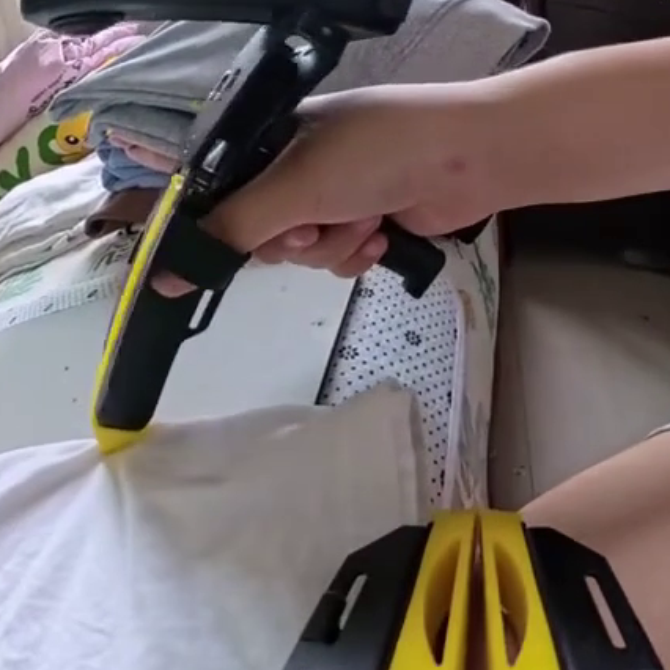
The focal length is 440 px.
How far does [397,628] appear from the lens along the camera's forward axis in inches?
2.83

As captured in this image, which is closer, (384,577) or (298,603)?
(384,577)

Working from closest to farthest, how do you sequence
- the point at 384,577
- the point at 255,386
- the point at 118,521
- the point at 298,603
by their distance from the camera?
the point at 384,577
the point at 298,603
the point at 118,521
the point at 255,386

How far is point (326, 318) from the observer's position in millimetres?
311

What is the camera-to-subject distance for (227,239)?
0.164m

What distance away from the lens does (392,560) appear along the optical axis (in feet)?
0.298

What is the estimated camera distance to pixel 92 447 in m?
0.239

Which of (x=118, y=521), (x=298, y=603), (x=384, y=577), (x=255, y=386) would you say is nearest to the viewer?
(x=384, y=577)

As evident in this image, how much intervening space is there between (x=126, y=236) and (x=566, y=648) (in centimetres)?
57.3

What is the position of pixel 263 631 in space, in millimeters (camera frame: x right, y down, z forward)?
(-37, 117, 158)

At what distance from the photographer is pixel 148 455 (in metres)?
0.229

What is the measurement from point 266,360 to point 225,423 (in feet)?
0.167

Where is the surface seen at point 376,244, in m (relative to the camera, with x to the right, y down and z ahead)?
(0.016, -0.038, 0.193)

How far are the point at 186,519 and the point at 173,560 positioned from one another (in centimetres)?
2.1

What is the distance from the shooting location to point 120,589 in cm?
17.6

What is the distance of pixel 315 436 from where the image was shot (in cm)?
22.3

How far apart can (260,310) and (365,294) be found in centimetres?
7.3

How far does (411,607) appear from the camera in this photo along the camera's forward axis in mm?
76

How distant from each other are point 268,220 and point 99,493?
0.164 m

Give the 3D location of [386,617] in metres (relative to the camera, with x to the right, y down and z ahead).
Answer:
(0.008, 0.054, 0.073)

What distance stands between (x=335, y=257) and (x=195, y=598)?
0.507 feet

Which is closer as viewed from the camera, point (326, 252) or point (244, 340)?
point (326, 252)

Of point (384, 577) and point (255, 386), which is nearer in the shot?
point (384, 577)
